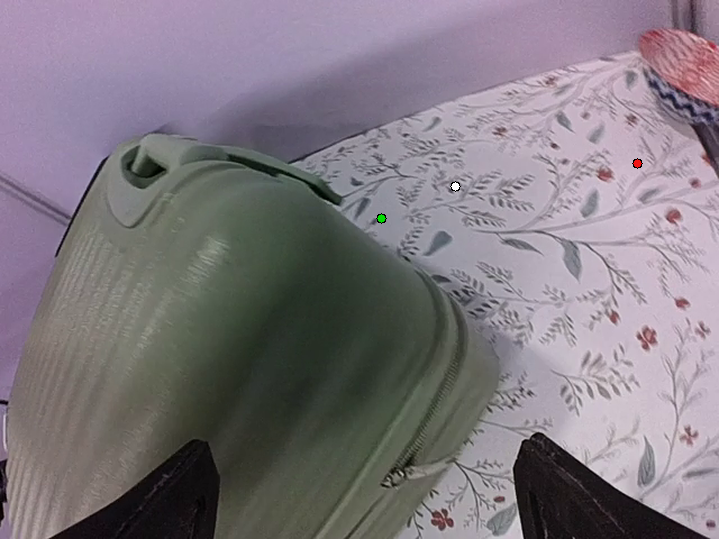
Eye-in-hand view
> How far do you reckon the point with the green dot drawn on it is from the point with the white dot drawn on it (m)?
0.089
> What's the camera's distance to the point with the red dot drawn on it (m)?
0.272
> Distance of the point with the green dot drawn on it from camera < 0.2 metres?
no
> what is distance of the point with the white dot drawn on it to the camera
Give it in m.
0.379
